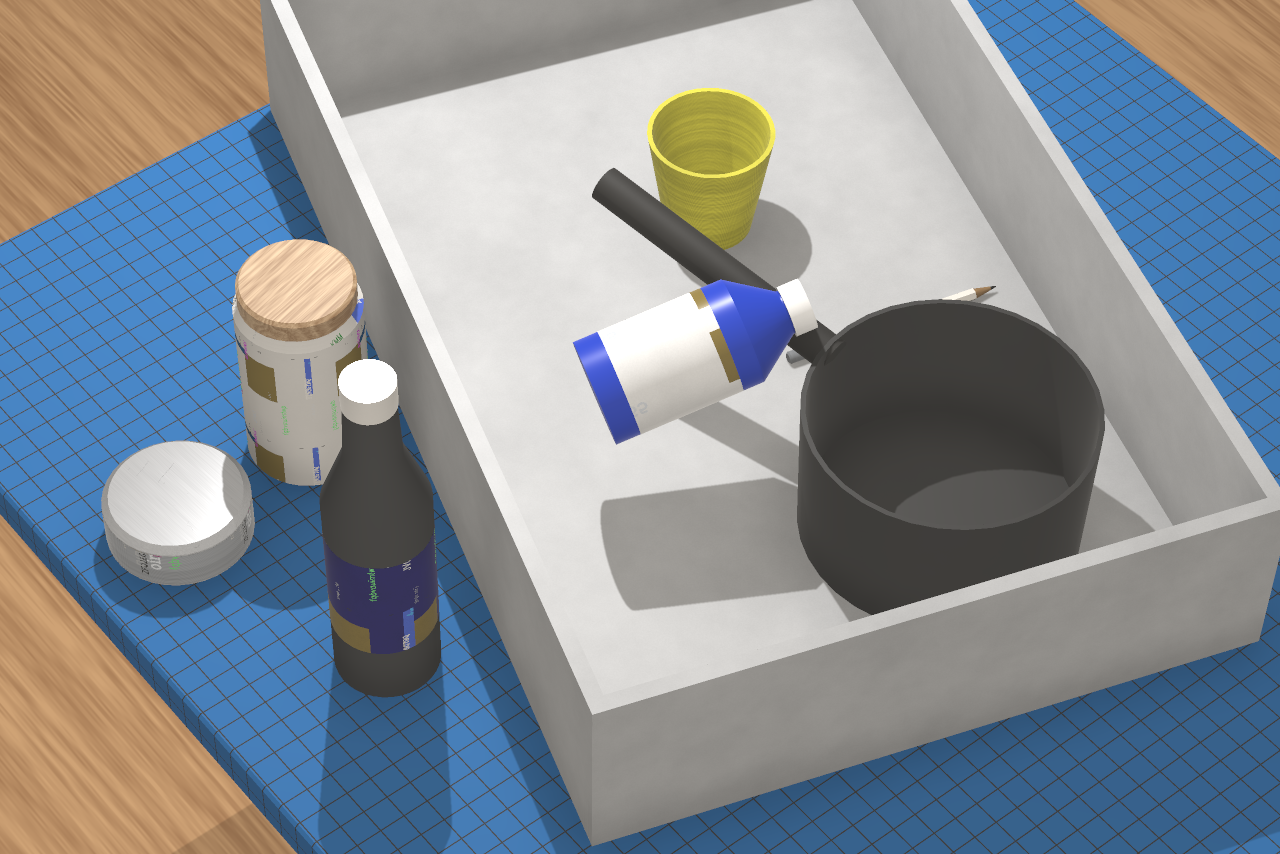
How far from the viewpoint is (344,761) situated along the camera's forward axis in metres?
1.88

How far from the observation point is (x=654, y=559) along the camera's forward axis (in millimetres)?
1970

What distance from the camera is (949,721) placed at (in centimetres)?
188.4

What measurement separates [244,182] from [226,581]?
31.8 cm

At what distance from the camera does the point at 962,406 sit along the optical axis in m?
2.04

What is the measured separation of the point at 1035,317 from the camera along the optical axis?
6.874 feet

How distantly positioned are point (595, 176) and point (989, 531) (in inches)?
16.90

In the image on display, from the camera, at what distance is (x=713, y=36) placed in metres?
2.25

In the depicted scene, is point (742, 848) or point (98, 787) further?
point (98, 787)

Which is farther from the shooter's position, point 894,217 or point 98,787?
point 98,787

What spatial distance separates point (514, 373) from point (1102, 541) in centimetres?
36.4

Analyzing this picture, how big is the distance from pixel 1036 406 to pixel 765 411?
6.36 inches

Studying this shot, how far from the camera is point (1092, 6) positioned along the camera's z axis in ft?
10.76

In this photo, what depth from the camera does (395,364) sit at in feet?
6.64

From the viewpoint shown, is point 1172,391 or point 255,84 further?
point 255,84

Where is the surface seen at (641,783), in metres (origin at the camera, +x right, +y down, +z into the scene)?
(0.001, 0.188, 1.818)

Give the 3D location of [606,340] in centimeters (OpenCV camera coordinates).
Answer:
(-1.9, -4.8, 192.2)
